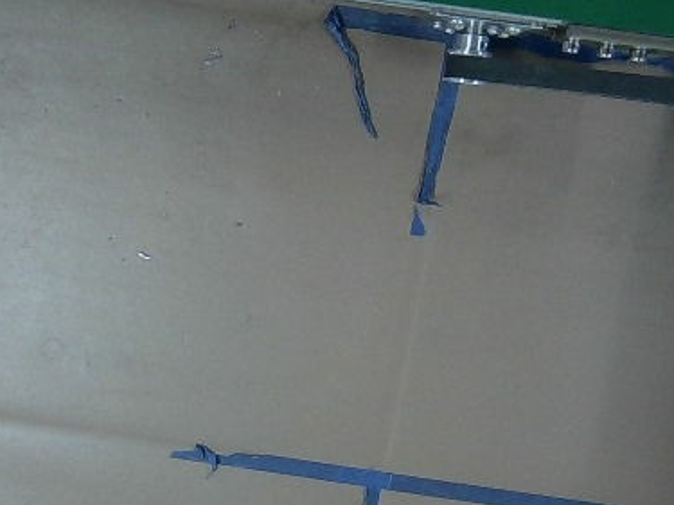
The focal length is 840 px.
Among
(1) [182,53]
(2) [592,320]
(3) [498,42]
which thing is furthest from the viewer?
(2) [592,320]

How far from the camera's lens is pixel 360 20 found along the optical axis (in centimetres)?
41.4

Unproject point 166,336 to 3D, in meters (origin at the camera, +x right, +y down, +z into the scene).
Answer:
(-0.091, 0.045, 0.441)

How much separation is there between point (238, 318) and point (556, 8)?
8.51 inches

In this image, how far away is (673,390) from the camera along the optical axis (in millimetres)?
449

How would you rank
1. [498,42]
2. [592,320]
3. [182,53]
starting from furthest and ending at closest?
1. [592,320]
2. [182,53]
3. [498,42]

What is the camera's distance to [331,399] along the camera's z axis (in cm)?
44.8

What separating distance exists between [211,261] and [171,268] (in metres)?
0.02

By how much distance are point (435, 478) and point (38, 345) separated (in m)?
0.23

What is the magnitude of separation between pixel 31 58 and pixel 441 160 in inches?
8.29

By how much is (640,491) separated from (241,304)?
0.24 meters

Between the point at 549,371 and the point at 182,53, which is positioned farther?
the point at 549,371

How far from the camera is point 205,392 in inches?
17.57

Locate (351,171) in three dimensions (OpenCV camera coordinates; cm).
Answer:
(0.7, -4.1, 42.7)

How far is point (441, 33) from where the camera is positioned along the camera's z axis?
41.5 centimetres

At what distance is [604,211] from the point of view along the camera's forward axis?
43.3 cm

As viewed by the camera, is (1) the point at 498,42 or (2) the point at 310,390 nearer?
(1) the point at 498,42

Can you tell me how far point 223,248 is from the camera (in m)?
0.43

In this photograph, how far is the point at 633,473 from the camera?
0.46 m

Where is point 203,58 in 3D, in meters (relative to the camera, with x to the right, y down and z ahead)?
(-0.066, -0.096, 0.416)

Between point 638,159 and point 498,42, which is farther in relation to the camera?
point 638,159

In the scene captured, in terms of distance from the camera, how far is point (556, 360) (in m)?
0.45

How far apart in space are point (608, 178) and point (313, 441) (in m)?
0.21
